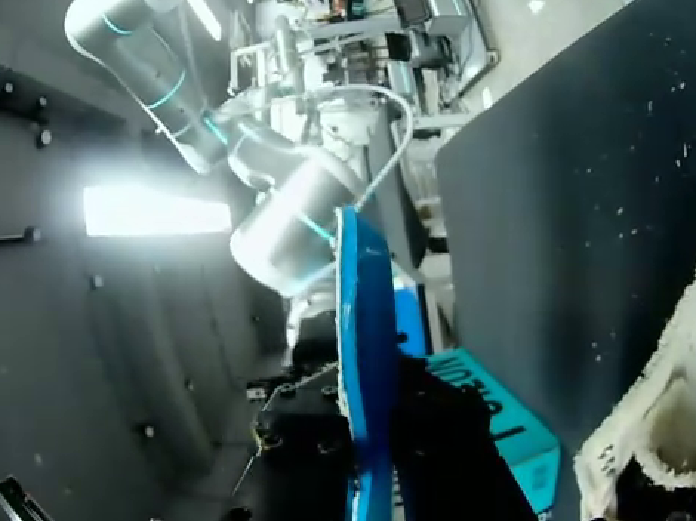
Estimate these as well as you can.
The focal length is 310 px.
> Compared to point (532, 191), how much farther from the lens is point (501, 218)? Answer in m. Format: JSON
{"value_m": 0.09}
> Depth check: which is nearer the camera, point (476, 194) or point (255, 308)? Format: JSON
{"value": "point (476, 194)"}
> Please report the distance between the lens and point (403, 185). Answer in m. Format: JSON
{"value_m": 1.21}
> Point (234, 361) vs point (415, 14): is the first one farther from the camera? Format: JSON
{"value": true}
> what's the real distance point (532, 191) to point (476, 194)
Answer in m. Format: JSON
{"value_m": 0.16}
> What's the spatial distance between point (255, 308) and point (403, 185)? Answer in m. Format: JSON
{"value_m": 4.67}
